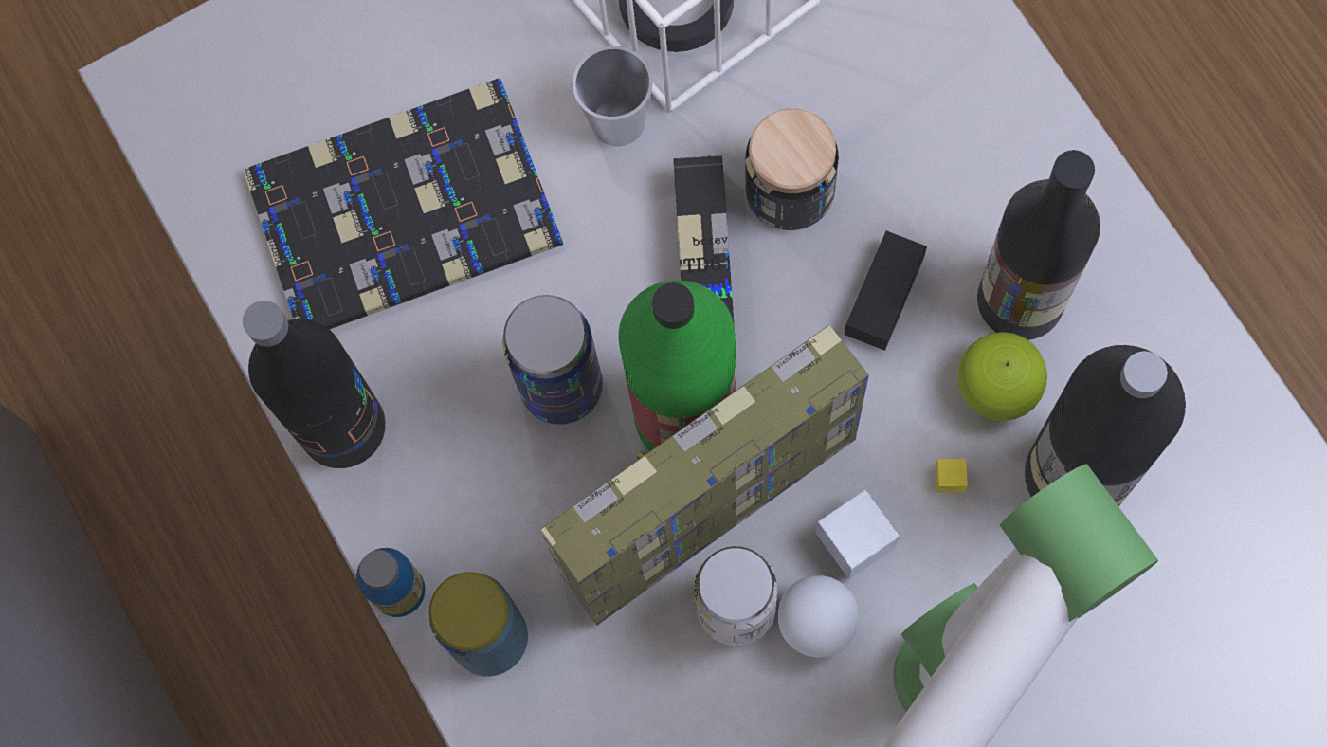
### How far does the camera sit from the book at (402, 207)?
Its depth is about 1.81 metres.

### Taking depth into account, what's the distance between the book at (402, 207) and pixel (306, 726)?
Best guess: 0.84 metres.

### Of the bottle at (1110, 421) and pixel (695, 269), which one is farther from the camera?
Pixel (695, 269) is more distant.

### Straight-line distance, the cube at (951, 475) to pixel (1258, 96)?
They're about 1.10 metres apart.

